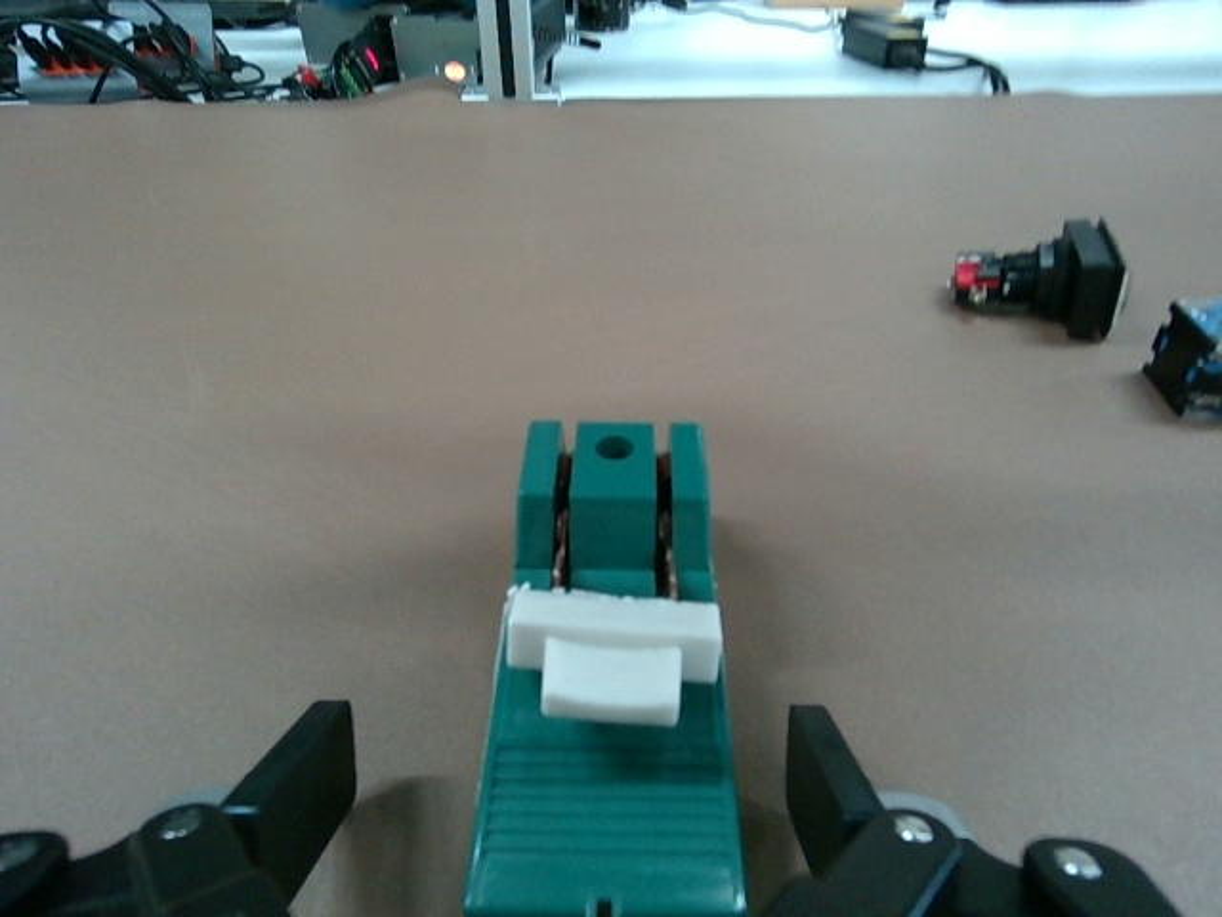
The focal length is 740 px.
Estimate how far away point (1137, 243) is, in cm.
38.0
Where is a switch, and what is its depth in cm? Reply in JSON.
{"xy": [606, 803], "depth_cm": 12.0}
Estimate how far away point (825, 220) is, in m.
0.405
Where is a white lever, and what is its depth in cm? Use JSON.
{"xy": [611, 660], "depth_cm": 12.5}
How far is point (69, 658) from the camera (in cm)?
18.1
